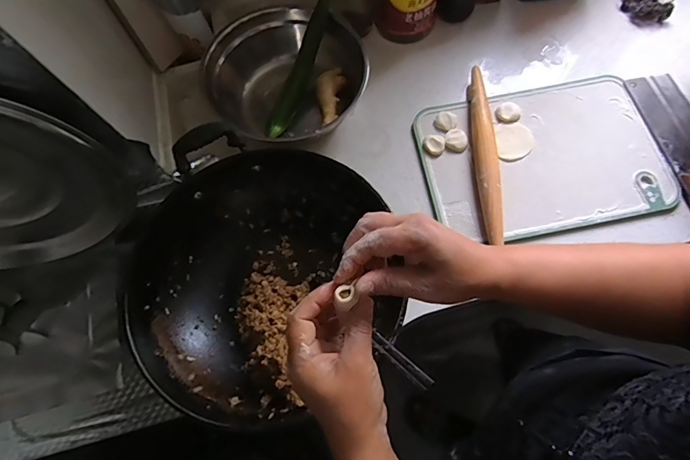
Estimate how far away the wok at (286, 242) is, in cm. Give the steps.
Edges: (301, 150), (193, 418)
Actual size ≈ 38.8 cm
Apparent size = √((301 − 193)² + (418 − 150)²) = 289 px
Focal length ≈ 410 px
Depth = focal length × actual size ÷ apparent size = 410 × 38.8 ÷ 289 = 55.0 cm
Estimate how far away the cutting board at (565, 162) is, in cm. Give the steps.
Edges: (425, 180), (654, 138)
Actual size ≈ 37.6 cm
Apparent size = √((654 − 425)² + (180 − 138)²) = 233 px
Depth = focal length × actual size ÷ apparent size = 410 × 37.6 ÷ 233 = 66.2 cm
